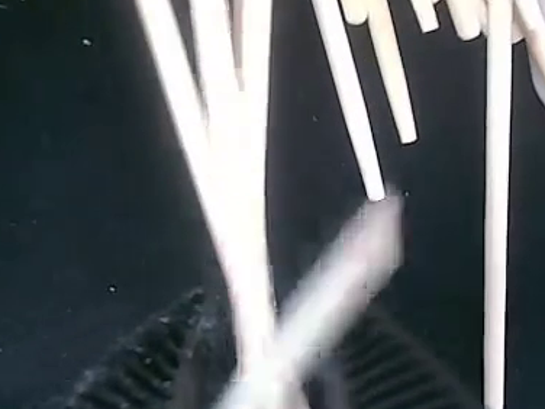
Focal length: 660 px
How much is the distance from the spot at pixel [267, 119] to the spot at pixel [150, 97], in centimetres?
Straight line: 2.9 cm.
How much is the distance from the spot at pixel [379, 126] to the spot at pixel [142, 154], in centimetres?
Straight line: 6.0 cm.
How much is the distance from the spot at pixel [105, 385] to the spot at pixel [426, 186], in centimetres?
Straight line: 10.6 cm.
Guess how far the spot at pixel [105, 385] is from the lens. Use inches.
I'd estimate 4.0 in.
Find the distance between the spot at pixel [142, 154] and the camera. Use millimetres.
Looks like 159 mm.
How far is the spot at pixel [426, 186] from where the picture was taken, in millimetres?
The depth is 177 mm.
